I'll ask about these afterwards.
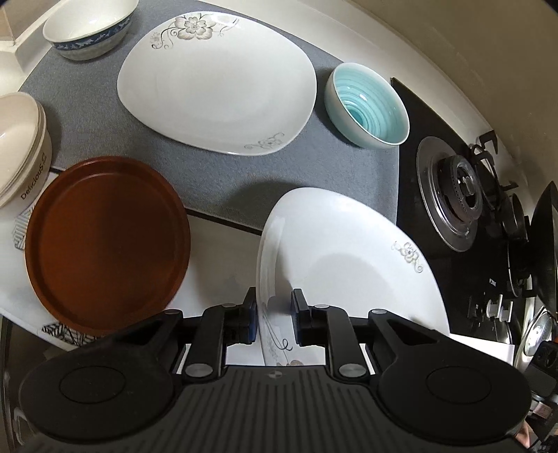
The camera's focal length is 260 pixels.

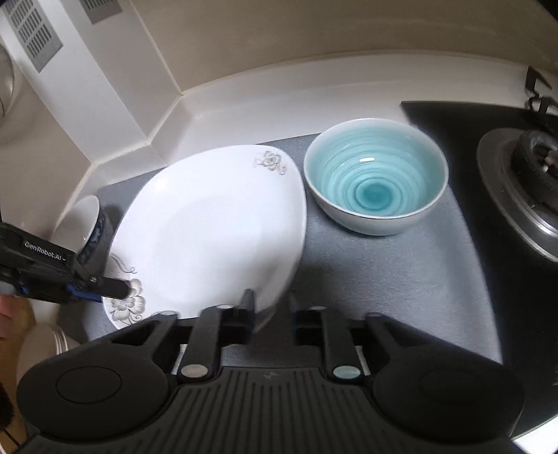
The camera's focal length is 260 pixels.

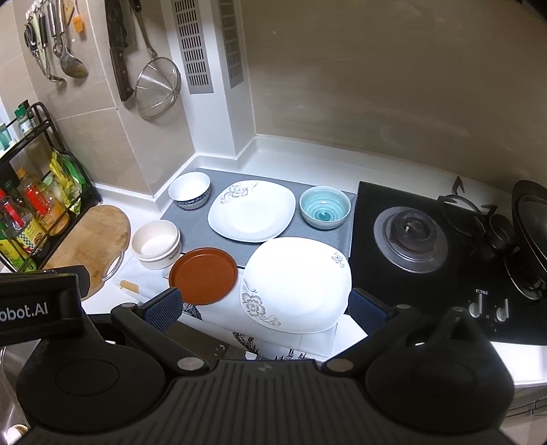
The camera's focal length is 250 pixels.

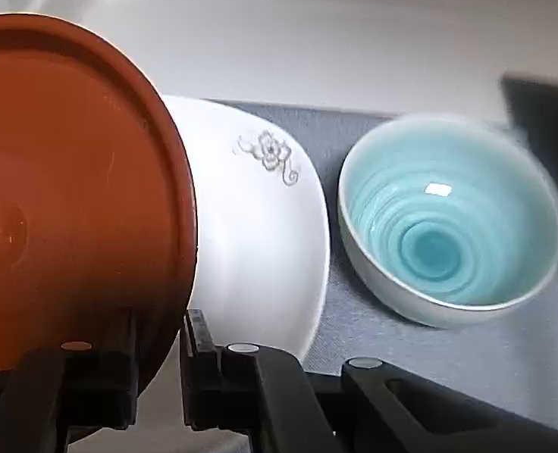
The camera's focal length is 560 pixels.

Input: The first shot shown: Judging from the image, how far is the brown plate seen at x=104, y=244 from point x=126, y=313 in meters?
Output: 0.059 m
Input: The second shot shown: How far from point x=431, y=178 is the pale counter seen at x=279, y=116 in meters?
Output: 0.246 m
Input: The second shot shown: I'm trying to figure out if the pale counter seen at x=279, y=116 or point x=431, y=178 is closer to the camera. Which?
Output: Point x=431, y=178
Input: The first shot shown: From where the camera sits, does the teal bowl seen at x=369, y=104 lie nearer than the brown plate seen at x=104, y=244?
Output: Nope
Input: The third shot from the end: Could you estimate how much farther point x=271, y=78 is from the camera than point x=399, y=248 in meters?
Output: 0.177 m
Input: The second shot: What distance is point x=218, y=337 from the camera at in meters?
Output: 0.074 m
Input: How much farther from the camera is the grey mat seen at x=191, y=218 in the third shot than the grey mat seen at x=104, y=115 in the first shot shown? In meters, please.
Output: 0.453 m
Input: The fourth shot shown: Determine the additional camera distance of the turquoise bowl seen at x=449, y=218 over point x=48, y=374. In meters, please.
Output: 0.234 m
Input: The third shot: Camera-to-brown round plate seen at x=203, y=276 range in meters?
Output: 0.527 m
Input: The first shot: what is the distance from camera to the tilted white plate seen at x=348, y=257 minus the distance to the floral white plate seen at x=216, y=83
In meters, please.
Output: -0.035 m
